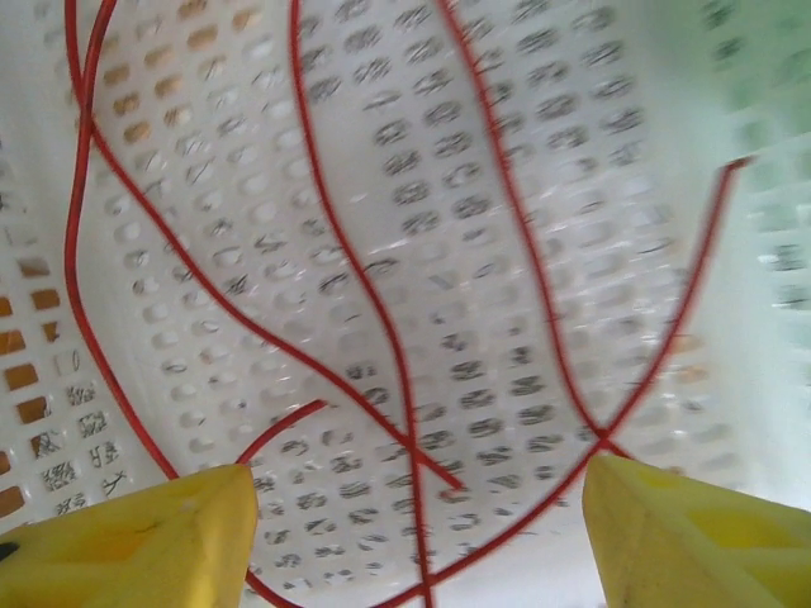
Operator: Find the gripper displacement, left-right and up-down in the camera view, that aligns it with the white basket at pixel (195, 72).
[A] left 6.8 centimeters, down 7.0 centimeters
[B] right 6.8 centimeters, down 7.0 centimeters
[C] left 6.8 centimeters, up 7.0 centimeters
[D] right 6.8 centimeters, up 7.0 centimeters
Robot: C
Operator: How much more forward travel do the fingers need to be level with the white basket?
[A] 2.1 centimeters
[B] 3.5 centimeters
[C] 5.8 centimeters
[D] 9.8 centimeters
Robot: D
